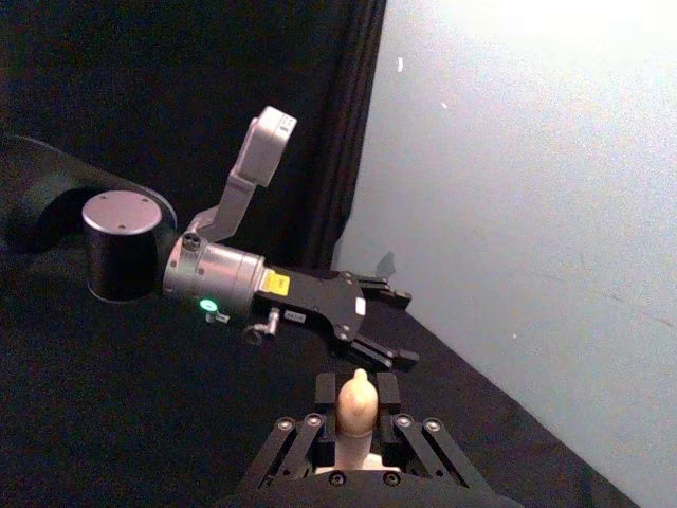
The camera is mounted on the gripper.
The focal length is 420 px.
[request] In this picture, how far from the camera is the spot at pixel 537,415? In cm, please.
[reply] 51.8
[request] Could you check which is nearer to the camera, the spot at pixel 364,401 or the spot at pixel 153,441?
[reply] spot at pixel 364,401
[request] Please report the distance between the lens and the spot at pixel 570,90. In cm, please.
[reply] 51.2
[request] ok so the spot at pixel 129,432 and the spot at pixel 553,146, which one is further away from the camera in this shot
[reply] spot at pixel 553,146
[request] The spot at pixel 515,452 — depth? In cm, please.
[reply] 43.8
